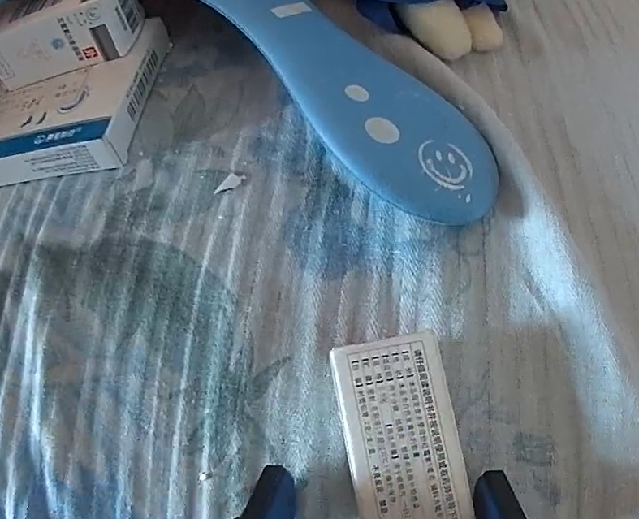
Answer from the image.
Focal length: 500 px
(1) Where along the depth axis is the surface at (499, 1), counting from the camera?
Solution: 17.9 centimeters
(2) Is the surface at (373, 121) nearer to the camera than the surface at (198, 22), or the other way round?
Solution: The surface at (373, 121)
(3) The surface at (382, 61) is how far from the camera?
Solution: 16.4 centimeters
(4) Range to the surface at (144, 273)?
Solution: 15.4 centimeters
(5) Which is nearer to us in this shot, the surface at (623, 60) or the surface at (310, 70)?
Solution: The surface at (310, 70)
